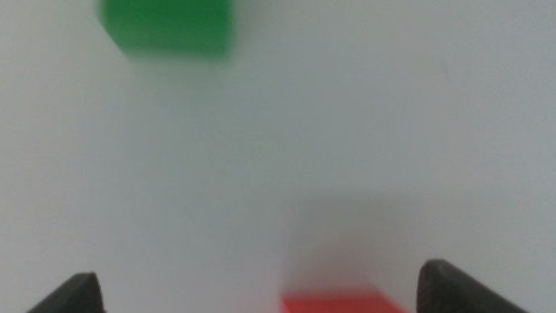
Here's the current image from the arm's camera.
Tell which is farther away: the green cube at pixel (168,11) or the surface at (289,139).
the surface at (289,139)
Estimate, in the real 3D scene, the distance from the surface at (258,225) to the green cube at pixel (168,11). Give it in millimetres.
99 millimetres
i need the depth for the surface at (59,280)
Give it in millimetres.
219 millimetres
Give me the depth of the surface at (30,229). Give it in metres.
0.219 metres
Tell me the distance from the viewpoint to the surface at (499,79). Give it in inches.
9.9 inches
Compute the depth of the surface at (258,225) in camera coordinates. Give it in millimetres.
232 millimetres
